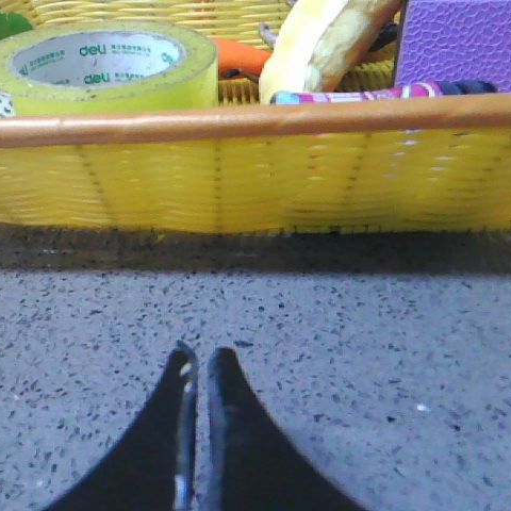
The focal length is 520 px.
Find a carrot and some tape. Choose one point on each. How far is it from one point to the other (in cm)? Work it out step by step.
Carrot: pixel (241, 59), depth ~ 31.3 cm
Tape: pixel (95, 66), depth ~ 28.9 cm
Difference in the image plane ~ 8.3 cm
Depth difference = 31.3 - 28.9 = 2.4 cm
Straight-line distance = sqrt(difference in the image plane**2 + depth difference**2) = sqrt(8.3**2 + 2.4**2) = 8.6 cm
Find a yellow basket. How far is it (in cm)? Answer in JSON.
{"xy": [172, 171], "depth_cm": 17.5}
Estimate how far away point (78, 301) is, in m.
0.196
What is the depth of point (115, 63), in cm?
28.9
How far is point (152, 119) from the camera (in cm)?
15.4
